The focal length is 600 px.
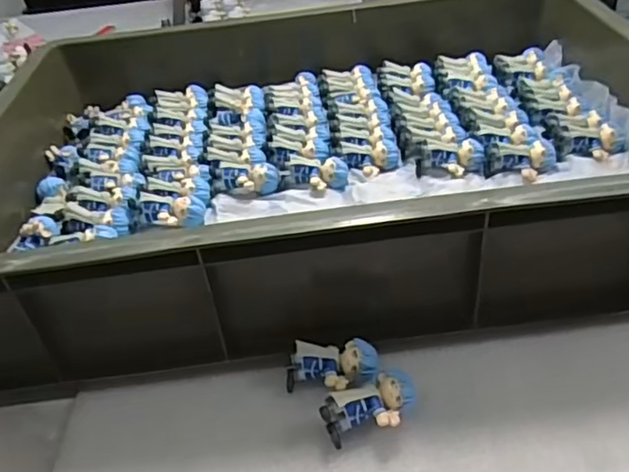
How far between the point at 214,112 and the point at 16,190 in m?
0.214

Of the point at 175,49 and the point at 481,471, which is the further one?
the point at 175,49

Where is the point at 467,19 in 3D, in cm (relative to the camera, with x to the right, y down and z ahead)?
(18.1, -25.6, 70.5)

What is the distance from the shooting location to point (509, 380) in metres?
0.404

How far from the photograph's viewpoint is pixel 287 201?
0.538m

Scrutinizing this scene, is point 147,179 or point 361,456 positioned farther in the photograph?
point 147,179

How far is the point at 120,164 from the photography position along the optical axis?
58.8cm

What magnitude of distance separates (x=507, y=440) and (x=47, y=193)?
0.457 meters

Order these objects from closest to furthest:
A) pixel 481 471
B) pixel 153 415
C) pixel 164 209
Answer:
pixel 481 471
pixel 153 415
pixel 164 209

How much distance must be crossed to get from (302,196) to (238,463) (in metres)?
0.246

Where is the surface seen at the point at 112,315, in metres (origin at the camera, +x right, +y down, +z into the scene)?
(-0.142, 0.056, 0.422)

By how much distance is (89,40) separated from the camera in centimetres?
71.0

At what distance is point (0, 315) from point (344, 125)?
35.2 centimetres

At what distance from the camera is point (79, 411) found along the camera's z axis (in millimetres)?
422

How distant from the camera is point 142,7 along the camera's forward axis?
1.247 meters

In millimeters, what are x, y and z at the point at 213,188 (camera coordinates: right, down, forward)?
(-93, -44, 556)

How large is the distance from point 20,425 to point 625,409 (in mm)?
409

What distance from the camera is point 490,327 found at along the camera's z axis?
17.50 inches

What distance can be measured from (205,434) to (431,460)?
0.490 feet

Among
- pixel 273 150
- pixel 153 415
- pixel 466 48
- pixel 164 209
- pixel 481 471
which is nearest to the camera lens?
pixel 481 471

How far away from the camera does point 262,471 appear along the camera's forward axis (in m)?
0.375

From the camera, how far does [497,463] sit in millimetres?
360

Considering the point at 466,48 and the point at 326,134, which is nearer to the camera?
the point at 326,134
